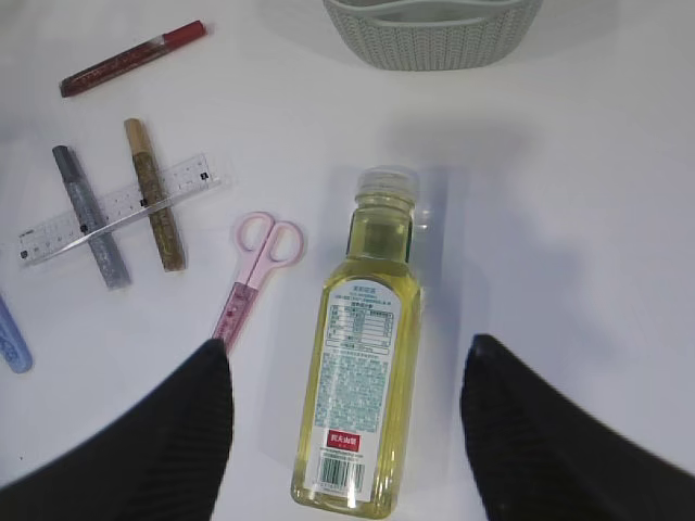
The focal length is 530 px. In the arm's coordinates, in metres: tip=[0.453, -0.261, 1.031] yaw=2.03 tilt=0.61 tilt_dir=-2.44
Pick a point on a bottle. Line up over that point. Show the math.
Bottle: pixel (351, 453)
Spot straight below the gripper: (392, 338)
Gap right in the picture ≈ -0.023 m
Gap up in the picture ≈ -0.061 m
Picture right, in the arm's axes = (cos(yaw), sin(yaw)) = (cos(2.03), sin(2.03)) = (-0.443, 0.896)
Picture up, in the arm's axes = (-sin(yaw), cos(yaw)) = (-0.896, -0.443)
Move = gap right * picture right + gap up * picture up = -0.023 * (-0.443, 0.896) + (-0.061) * (-0.896, -0.443) = (0.065, 0.006) m
Goal = tip + move = (0.453, -0.261) + (0.065, 0.006) = (0.518, -0.255) m
Length of the move = sqrt(0.065^2 + 0.006^2) = 0.065 m
Lined up before moving (within 0.02 m)? 0.065 >= 0.02, so no
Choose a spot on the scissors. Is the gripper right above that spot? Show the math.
Scissors: pixel (258, 261)
Spot straight below the gripper: (392, 338)
Gap right in the picture ≈ -0.099 m
Gap up in the picture ≈ 0.055 m
Picture right, in the arm's axes = (cos(yaw), sin(yaw)) = (cos(2.03), sin(2.03)) = (-0.443, 0.896)
Picture up, in the arm's axes = (-sin(yaw), cos(yaw)) = (-0.896, -0.443)
Move = gap right * picture right + gap up * picture up = -0.099 * (-0.443, 0.896) + 0.055 * (-0.896, -0.443) = (-0.005, -0.113) m
Goal = tip + move = (0.453, -0.261) + (-0.005, -0.113) = (0.448, -0.374) m
Length of the move = sqrt((-0.005)^2 + (-0.113)^2) = 0.113 m
Lined up (within 0.02 m)? 0.113 >= 0.02, so no
